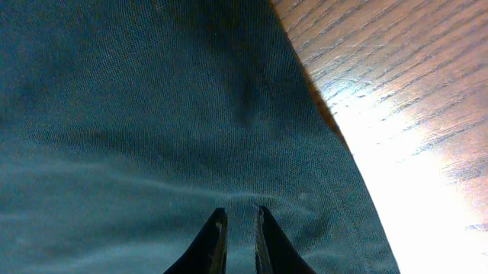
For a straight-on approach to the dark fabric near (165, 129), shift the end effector 0.038 m left and 0.023 m up.
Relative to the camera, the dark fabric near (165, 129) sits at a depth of 0.123 m.
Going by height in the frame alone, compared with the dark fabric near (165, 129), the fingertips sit lower.
